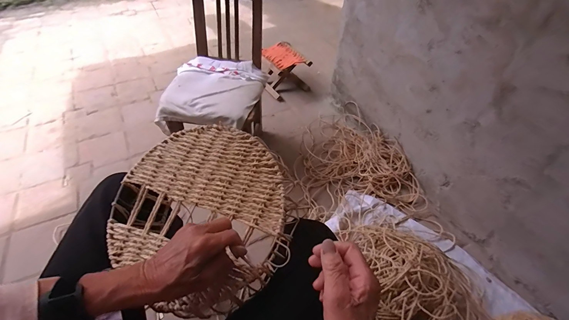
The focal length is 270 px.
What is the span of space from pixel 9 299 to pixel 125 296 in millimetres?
102

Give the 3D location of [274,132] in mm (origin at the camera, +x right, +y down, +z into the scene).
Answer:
(-52, -144, 1433)

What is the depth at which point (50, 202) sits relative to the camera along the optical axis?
3.433 ft

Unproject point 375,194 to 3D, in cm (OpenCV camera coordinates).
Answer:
(38.1, 14.4, 113.9)

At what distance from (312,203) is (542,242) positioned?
736mm

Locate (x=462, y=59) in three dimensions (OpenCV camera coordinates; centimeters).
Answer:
(54.5, -30.6, 83.3)

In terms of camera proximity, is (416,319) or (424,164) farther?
(424,164)

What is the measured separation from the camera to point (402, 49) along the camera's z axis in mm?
1037

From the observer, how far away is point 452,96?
2.996 ft

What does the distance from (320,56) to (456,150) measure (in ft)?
4.32

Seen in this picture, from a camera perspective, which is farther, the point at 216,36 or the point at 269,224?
the point at 216,36

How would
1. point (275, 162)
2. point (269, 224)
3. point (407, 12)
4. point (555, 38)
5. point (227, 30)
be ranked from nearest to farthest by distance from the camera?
point (269, 224)
point (275, 162)
point (555, 38)
point (407, 12)
point (227, 30)

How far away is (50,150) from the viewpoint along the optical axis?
48.96 inches

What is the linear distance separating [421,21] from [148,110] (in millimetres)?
1323

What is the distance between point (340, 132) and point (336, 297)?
46.34 inches

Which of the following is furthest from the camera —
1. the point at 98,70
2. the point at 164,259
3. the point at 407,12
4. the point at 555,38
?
the point at 98,70

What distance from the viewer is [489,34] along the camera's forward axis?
2.445ft

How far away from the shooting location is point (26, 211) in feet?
3.35

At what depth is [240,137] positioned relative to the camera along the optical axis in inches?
18.27

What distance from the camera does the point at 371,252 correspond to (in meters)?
0.92

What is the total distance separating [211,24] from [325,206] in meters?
0.84

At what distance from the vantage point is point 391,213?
106.7cm
